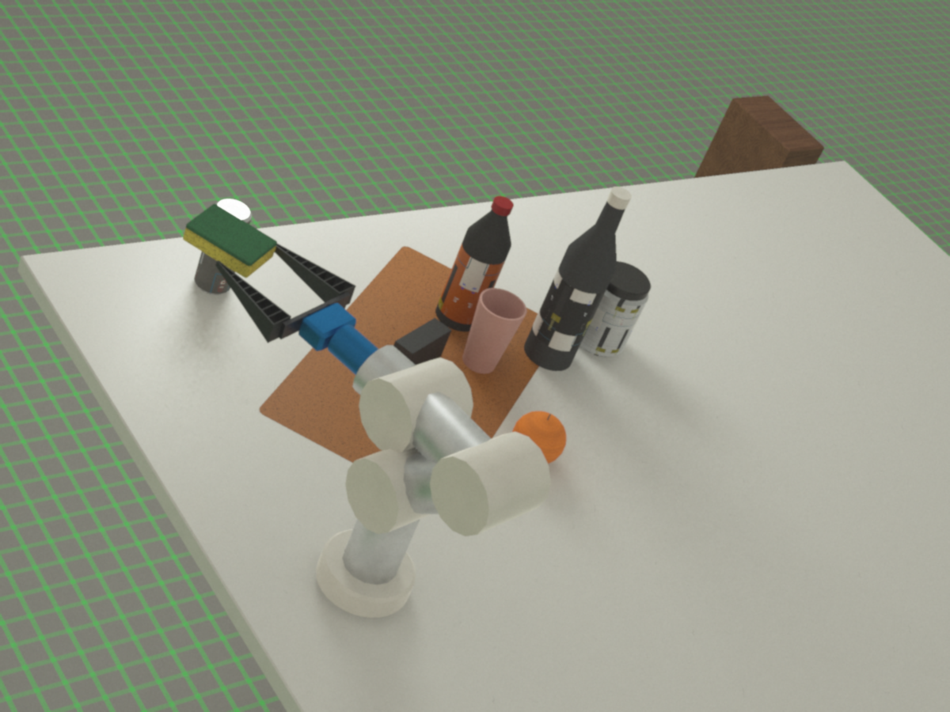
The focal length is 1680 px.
Query: Depth-wise, which is further back, pixel [628, 307] or the sponge located at [229, 240]?
A. pixel [628, 307]
B. the sponge located at [229, 240]
Result: A.
Query: If I'm looking through this camera, how far away is the cup located at [492, 328]?
A. 1.4m
B. 2.4m
Result: B.
Query: Along the viewing direction, how far away is the bottle located at [577, 289]?
A. 1.3m
B. 4.4m
C. 0.7m
D. 2.4m
Result: D.
Query: How far away does pixel [587, 687] sit from the point where this was shot?
A. 4.3m
B. 2.0m
C. 1.0m
Result: B.
Query: what is distance between pixel [439, 457] and the bottle located at [577, 289]
A. 0.4m
B. 0.6m
Result: B.
